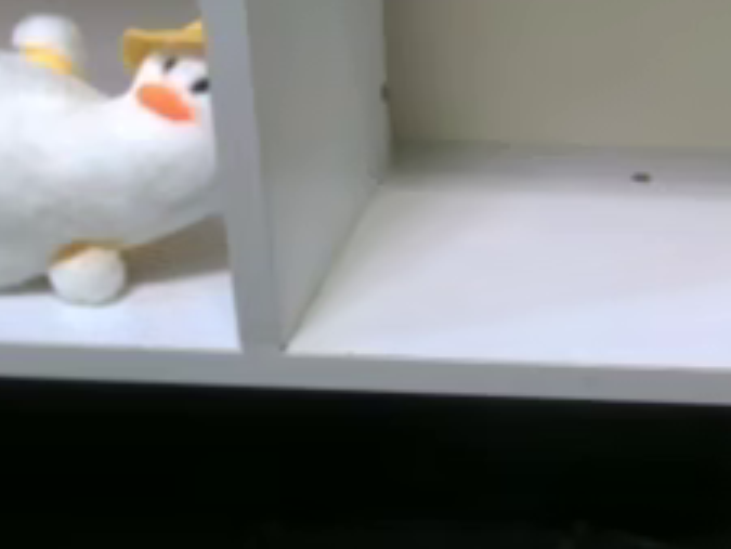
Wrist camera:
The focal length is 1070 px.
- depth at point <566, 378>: 0.307 meters
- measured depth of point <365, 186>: 0.431 meters
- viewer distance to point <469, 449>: 0.436 meters
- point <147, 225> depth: 0.362 meters
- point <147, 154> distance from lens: 0.351 meters
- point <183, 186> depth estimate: 0.355 meters
